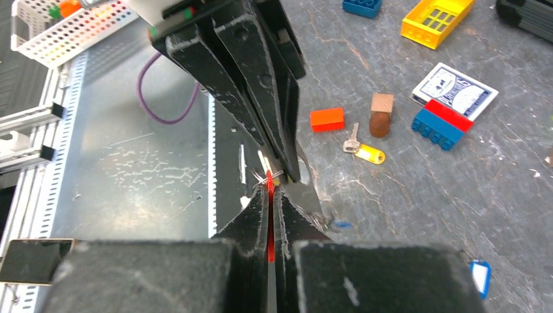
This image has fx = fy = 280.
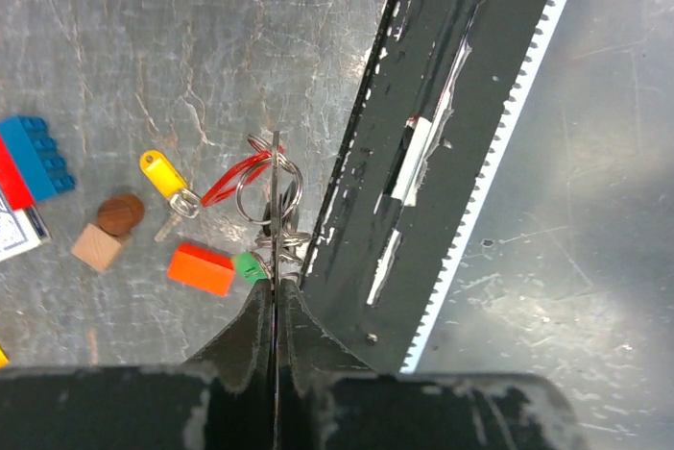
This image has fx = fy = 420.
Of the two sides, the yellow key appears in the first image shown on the right.
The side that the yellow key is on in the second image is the left.
